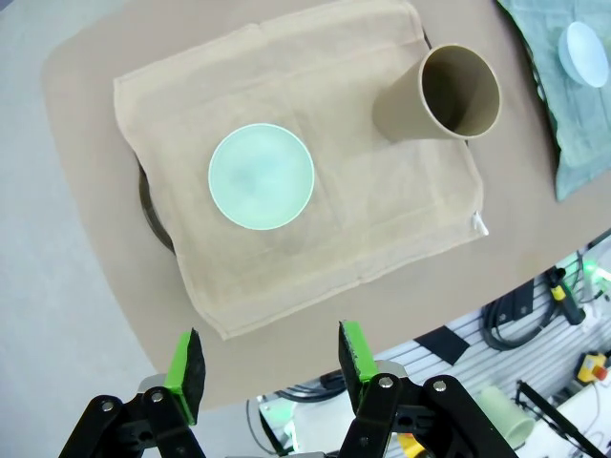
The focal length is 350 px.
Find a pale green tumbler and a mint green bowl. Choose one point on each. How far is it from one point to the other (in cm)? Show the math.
Pale green tumbler: at (512, 422), depth ~ 54.4 cm
Mint green bowl: at (262, 166), depth ~ 39.6 cm
Offset across the image ~ 67.0 cm
Depth offset = 54.4 - 39.6 = 14.8 cm
Straight-line distance = sqrt(offset across the image**2 + depth offset**2) = sqrt(67.0**2 + 14.8**2) = 68.6 cm
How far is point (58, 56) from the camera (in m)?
0.365
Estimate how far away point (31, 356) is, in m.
1.357
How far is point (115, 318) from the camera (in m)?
1.345
